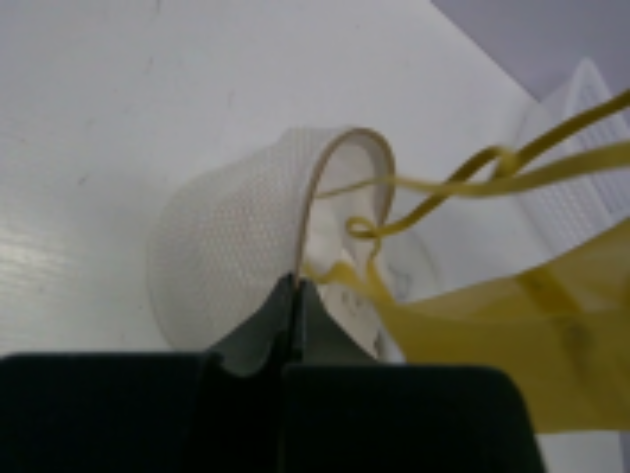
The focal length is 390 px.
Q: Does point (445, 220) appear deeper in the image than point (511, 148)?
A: No
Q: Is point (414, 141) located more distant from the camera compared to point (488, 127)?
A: No
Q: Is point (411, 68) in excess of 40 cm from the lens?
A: Yes
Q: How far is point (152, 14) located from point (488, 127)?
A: 47.7 cm
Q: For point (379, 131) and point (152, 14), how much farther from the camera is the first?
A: 12.8 cm
